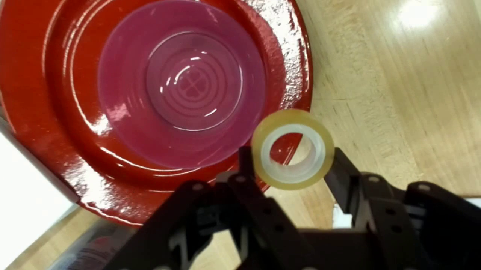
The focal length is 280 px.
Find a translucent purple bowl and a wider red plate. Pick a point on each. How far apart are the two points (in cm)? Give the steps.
Translucent purple bowl: at (193, 86), depth: about 23.6 cm
Wider red plate: at (28, 86), depth: about 23.5 cm
Offset across the image: about 14.1 cm
Depth offset = 23.6 - 23.5 = 0.1 cm
Straight-line distance = sqrt(offset across the image^2 + depth offset^2) = sqrt(14.1^2 + 0.1^2) = 14.1 cm
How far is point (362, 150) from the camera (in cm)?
24.7
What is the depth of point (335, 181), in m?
0.152
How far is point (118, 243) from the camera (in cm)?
24.3
